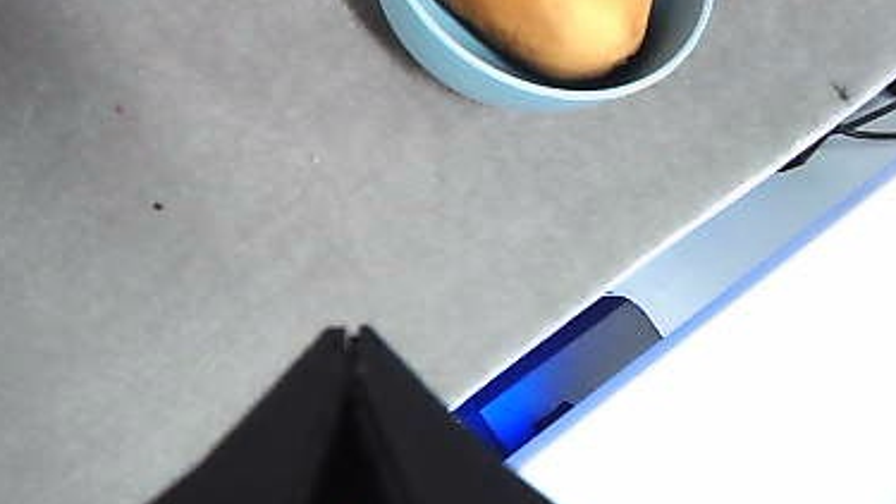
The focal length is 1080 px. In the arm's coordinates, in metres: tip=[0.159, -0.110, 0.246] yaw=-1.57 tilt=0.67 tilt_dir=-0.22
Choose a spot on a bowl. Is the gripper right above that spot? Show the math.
Bowl: pixel (440, 56)
Spot straight below the gripper: (223, 452)
Gap right in the picture ≈ 0.068 m
Gap up in the picture ≈ 0.129 m
Picture right, in the arm's axes = (cos(yaw), sin(yaw)) = (cos(-1.57), sin(-1.57)) = (0.001, -1.000)
Picture up, in the arm's axes = (-sin(yaw), cos(yaw)) = (1.000, 0.001)
Move = gap right × picture right + gap up × picture up = 0.068 × (0.001, -1.000) + 0.129 × (1.000, 0.001) = (0.129, -0.068) m
Goal = tip + move = (0.159, -0.110) + (0.129, -0.068) = (0.288, -0.178) m
Length of the move = √(0.129² + (-0.068)²) = 0.146 m
Lined up (within 0.02 m)? 0.146 ≥ 0.02, so no
